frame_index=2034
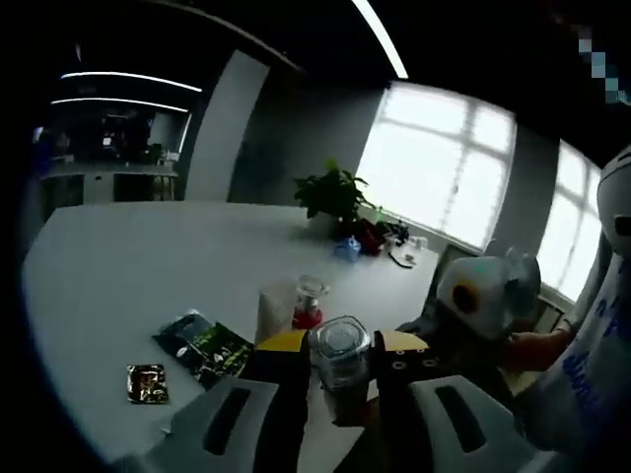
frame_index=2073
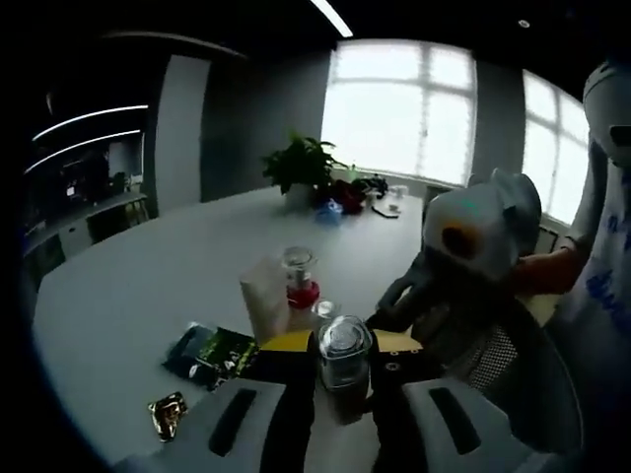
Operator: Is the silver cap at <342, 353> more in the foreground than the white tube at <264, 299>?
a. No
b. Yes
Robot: b.
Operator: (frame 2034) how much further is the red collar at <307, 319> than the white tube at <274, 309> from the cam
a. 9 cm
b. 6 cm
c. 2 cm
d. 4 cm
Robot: b.
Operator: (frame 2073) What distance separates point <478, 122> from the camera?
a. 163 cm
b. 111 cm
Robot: a.
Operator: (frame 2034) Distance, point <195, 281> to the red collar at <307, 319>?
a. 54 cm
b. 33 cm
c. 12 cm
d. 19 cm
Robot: b.
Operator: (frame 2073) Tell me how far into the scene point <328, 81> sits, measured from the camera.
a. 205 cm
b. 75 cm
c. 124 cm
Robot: a.
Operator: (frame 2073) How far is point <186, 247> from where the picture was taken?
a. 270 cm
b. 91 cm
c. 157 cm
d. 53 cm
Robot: d.
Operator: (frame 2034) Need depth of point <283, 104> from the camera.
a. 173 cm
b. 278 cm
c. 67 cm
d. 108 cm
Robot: b.
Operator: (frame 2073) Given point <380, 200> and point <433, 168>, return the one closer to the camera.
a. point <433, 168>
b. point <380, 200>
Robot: b.
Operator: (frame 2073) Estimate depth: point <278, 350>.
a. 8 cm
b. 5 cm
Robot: a.
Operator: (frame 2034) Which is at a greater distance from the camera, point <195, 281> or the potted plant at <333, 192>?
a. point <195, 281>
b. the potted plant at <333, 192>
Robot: b.
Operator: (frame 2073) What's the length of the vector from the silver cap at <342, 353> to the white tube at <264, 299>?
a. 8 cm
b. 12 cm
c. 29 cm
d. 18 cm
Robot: a.
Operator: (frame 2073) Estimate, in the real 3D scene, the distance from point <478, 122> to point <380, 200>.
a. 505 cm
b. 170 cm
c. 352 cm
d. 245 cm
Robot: b.
